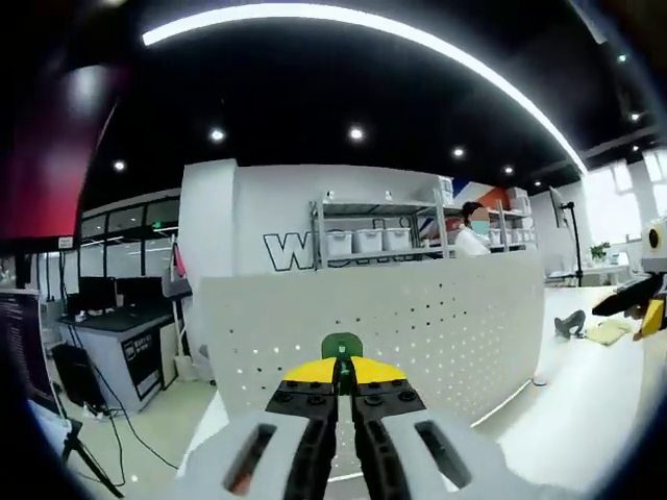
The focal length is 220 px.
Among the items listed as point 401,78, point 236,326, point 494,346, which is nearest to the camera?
point 236,326

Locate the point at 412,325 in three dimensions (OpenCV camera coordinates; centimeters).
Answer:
(9.9, 9.6, 27.8)

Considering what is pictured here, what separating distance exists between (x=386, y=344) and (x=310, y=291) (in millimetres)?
122

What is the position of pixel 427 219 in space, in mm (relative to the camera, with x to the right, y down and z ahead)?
(1337, -534, 3113)

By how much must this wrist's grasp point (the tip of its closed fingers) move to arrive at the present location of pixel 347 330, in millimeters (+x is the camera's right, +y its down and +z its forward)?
(13, 42, 133)

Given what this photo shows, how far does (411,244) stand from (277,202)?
75.73 inches

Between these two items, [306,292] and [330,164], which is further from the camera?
[330,164]

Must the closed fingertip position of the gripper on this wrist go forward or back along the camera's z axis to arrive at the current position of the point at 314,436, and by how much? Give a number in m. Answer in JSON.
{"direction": "back", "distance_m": 0.078}

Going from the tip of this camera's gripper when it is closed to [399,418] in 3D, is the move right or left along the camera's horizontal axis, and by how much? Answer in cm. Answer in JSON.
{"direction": "right", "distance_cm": 2.1}

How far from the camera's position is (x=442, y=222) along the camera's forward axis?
7.928ft

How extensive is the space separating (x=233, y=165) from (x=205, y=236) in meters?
0.93

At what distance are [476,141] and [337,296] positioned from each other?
3.82m

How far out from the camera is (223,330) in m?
0.22

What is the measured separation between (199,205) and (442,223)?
2.87 metres

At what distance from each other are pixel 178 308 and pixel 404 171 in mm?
3666

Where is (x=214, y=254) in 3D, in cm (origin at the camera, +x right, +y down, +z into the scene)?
(-137.2, 0.1, 214.2)

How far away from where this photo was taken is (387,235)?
7.654 feet

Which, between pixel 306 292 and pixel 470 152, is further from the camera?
pixel 470 152

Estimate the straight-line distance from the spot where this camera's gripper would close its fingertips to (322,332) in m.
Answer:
0.13

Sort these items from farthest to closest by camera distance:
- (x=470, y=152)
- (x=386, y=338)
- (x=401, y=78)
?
(x=470, y=152) > (x=401, y=78) > (x=386, y=338)

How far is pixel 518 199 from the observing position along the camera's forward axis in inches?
137.01

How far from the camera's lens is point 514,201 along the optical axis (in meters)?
3.58

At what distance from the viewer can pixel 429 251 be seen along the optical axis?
8.061ft

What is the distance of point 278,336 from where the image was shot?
23.8 centimetres

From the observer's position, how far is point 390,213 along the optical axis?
9.247ft

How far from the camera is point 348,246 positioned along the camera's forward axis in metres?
2.25
